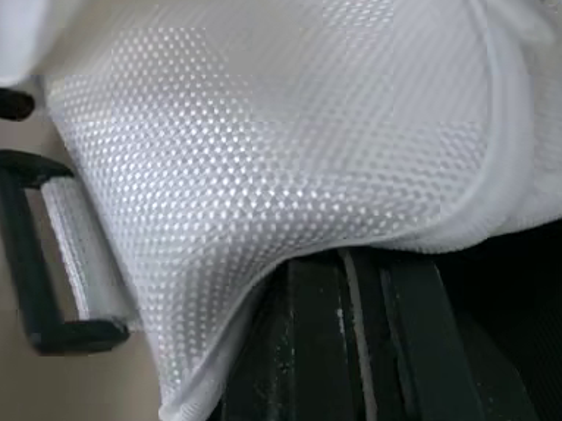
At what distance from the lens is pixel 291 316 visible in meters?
0.063

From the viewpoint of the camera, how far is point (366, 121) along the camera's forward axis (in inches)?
3.01

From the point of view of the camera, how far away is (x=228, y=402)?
2.45 inches

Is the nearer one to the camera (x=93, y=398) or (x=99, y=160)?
(x=99, y=160)

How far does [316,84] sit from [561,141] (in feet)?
0.133

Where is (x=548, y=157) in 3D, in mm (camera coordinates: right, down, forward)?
(41, -8, 86)

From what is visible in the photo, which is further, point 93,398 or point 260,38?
point 93,398

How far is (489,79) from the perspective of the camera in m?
0.083

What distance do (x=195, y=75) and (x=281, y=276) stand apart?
0.032m

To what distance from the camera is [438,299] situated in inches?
2.58

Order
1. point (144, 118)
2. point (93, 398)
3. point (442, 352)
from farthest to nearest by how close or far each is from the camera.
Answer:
point (93, 398) > point (144, 118) > point (442, 352)

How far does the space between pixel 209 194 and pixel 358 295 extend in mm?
23

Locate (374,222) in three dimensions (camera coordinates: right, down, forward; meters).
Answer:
(0.011, 0.001, 0.070)

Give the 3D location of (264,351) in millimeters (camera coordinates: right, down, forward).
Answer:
(-2, 15, 63)

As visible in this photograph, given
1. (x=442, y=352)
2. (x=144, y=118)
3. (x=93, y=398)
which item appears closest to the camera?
(x=442, y=352)

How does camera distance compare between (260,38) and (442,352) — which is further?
(260,38)

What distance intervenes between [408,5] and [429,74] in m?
0.014

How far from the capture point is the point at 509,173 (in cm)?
7.7

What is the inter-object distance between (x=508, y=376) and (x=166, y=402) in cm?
4.4

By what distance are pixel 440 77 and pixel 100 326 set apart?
61 mm

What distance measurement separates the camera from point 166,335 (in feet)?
0.251

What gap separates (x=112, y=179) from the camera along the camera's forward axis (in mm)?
85

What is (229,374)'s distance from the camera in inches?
2.73
